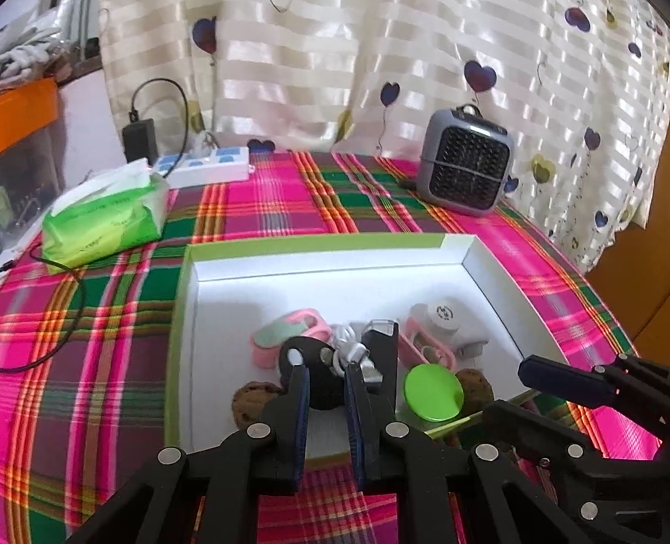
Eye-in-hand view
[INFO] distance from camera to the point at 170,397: 4.2 inches
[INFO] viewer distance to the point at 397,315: 8.1 inches
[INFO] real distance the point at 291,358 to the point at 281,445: 2.8 inches
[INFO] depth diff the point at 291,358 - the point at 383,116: -11.7 inches
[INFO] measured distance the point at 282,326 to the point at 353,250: 3.5 inches
